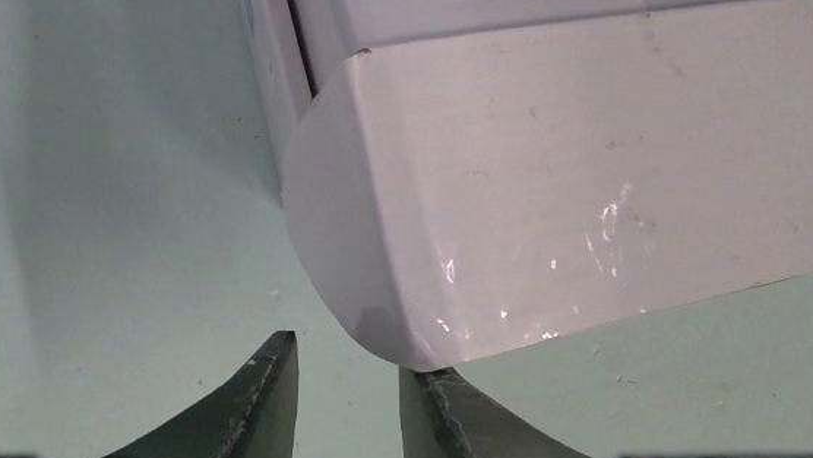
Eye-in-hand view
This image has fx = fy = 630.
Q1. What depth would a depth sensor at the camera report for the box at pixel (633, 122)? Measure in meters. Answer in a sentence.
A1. It's about 0.121 metres away.

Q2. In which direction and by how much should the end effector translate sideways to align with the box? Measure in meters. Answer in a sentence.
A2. I'd say 0.056 metres to the right.

